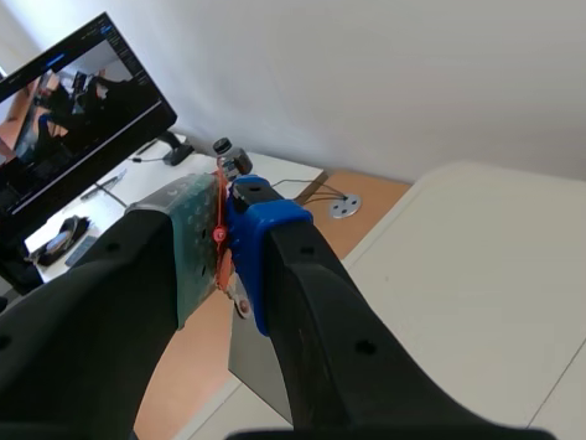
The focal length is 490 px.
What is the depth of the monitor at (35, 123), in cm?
128.9
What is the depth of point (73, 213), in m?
1.772
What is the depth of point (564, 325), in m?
0.414
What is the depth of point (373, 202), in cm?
101.3
